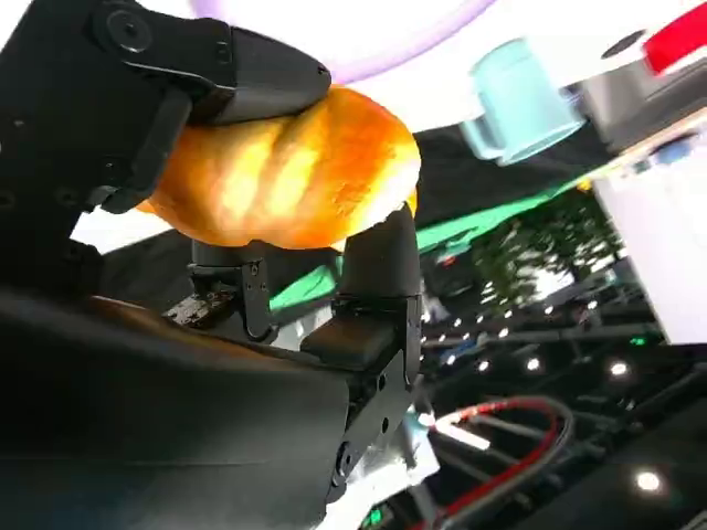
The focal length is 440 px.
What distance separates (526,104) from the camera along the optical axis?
38.3 cm

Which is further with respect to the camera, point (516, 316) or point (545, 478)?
point (516, 316)

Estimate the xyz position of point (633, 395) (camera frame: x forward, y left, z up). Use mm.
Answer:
(3546, -2310, -1052)

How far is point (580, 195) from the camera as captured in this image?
382.8cm

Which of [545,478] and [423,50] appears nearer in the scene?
[423,50]

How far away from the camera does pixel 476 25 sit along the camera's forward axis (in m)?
0.337

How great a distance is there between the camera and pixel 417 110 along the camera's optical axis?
46.6 centimetres

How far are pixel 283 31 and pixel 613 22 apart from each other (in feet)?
1.302

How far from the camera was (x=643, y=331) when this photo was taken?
3774 millimetres

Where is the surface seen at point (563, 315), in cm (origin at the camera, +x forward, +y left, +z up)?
(421.5, -205.0, -45.3)

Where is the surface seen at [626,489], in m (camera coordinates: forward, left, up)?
(2.792, -1.777, -1.443)

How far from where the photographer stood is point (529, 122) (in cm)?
38.2

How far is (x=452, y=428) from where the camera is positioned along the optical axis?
435.4 centimetres

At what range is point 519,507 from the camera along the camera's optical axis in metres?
3.148

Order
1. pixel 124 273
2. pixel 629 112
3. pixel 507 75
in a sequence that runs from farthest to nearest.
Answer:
pixel 629 112 → pixel 124 273 → pixel 507 75

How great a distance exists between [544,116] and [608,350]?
13.916 ft

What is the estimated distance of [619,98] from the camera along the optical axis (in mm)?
1751

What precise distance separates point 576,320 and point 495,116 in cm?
431.9

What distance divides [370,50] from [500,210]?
0.754m

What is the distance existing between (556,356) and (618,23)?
165.12 inches

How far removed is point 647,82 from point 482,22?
173.3 cm

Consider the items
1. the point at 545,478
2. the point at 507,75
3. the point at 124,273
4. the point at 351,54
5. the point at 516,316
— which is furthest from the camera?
the point at 516,316

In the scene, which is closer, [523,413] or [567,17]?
[567,17]
